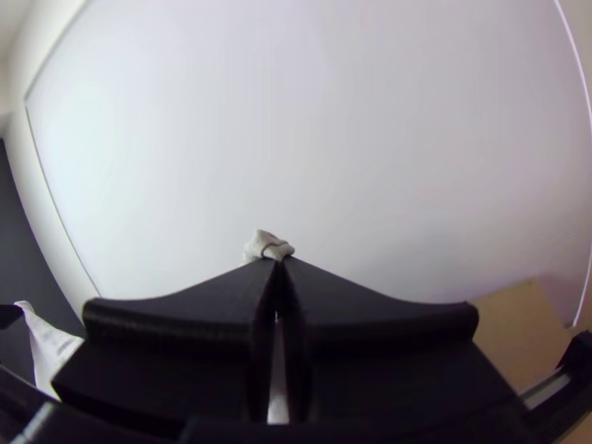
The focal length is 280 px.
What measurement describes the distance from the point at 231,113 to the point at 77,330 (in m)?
1.744

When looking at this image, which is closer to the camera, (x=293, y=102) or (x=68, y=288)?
(x=293, y=102)

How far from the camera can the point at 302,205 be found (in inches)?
24.14

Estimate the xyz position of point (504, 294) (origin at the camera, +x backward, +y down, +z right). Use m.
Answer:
(-0.522, 0.190, 0.494)

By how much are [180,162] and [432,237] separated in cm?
61.3

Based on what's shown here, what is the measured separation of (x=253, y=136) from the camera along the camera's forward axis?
57.2 centimetres

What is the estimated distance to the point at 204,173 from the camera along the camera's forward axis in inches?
25.13

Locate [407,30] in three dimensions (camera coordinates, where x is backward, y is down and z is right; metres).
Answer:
(-0.398, -0.341, 0.212)

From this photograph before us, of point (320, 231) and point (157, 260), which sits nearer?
point (320, 231)

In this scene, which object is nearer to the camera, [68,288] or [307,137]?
[307,137]

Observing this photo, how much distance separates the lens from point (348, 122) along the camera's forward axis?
1.684ft

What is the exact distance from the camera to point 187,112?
581mm

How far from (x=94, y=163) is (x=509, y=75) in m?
1.147

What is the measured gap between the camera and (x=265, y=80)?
0.510 metres

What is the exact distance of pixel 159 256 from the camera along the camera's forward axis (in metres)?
0.801

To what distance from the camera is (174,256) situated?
77.9cm

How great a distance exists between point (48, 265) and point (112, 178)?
1140mm

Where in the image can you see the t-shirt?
[268, 246]
